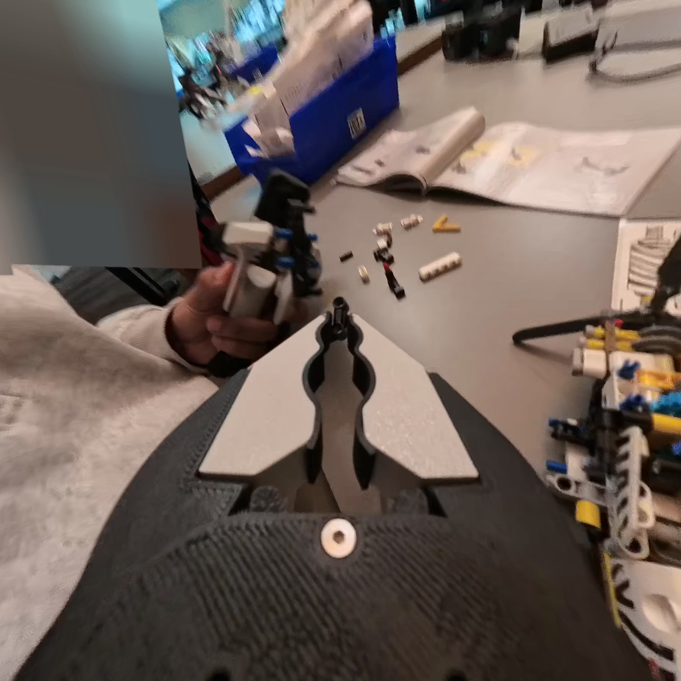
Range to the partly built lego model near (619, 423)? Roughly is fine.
approx. 11 cm
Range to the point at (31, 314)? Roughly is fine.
approx. 17 cm
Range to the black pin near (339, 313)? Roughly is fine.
approx. 14 cm
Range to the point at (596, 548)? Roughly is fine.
approx. 12 cm
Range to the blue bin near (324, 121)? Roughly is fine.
approx. 45 cm
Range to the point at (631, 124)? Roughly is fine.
approx. 29 cm
